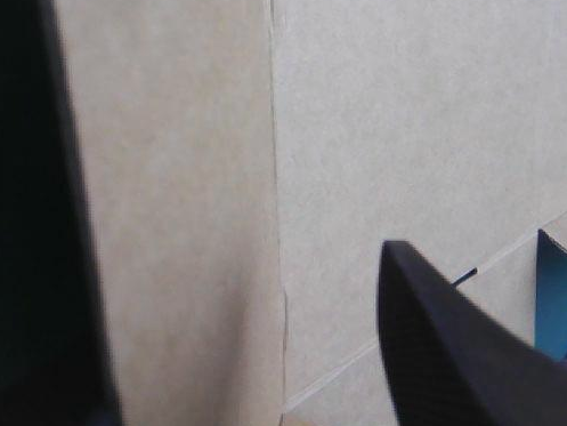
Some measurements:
Q1. How far are the tips of the gripper jaws from the board at pixel (401, 63)? Tell me briefly.
A1. About 4.4 inches from the board at pixel (401, 63).

